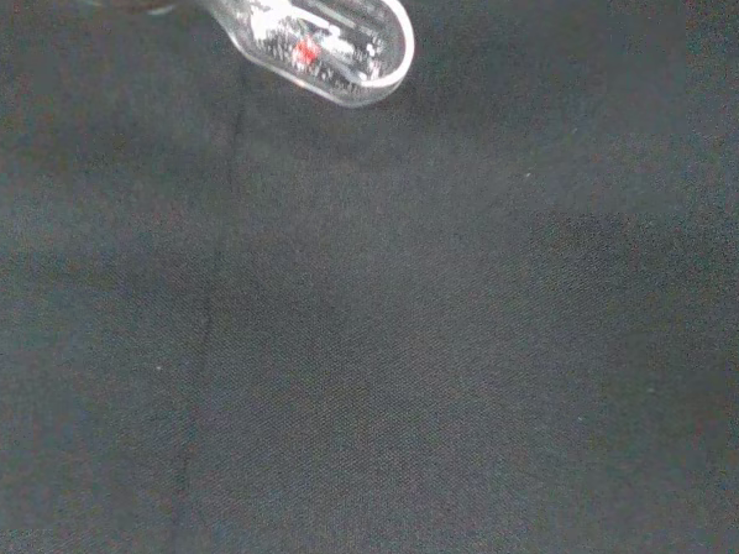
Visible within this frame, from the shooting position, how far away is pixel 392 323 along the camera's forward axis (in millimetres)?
221

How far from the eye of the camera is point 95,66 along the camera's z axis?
233 mm

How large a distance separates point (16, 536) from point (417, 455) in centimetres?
10.2

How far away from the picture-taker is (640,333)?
233 mm

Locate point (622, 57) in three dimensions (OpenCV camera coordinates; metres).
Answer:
(0.090, -0.078, 0.271)

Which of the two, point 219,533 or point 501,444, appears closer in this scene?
point 219,533

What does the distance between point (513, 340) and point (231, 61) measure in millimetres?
125

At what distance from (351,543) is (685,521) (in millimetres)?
95

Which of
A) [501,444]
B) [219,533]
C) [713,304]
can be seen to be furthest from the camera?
[713,304]

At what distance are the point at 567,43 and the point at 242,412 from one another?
0.561 ft

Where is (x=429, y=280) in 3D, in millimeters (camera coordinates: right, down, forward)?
(18, 1, 228)

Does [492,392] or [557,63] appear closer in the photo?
[492,392]

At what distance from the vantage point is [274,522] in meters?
0.196

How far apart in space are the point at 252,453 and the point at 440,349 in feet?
0.200

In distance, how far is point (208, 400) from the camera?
204 mm

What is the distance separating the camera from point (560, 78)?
263 millimetres

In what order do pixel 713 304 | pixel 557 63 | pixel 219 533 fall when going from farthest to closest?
1. pixel 557 63
2. pixel 713 304
3. pixel 219 533

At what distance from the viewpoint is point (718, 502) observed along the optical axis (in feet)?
0.716

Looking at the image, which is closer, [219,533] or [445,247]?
[219,533]

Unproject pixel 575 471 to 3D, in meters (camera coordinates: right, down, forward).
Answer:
(0.058, 0.055, 0.214)

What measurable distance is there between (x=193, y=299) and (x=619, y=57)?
17.2 cm

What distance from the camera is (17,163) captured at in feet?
0.715

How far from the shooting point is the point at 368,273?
0.225 metres
